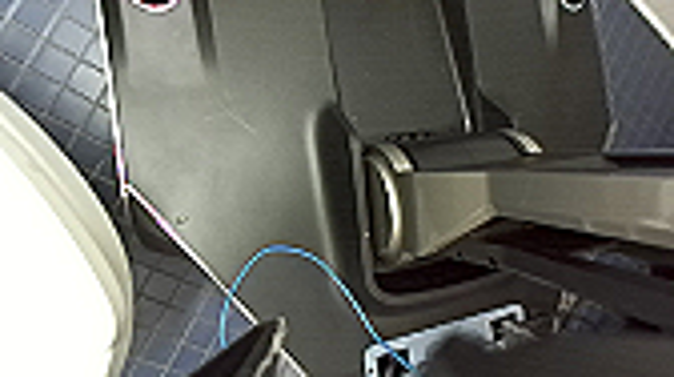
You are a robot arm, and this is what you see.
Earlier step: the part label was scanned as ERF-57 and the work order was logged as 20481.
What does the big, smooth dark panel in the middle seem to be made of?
Plastic, by the look of it

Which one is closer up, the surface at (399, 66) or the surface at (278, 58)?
surface at (278, 58)

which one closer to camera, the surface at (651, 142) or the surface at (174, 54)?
surface at (174, 54)

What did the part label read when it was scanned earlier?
ERF-57

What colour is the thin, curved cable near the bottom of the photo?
Bright blue

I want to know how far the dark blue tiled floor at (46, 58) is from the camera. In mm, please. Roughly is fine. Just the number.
558

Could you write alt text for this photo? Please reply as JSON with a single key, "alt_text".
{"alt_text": "Close view of a dark grey panel with a hinged-looking arm on the right, a thin curved cable in front, and a tiled floor behind."}

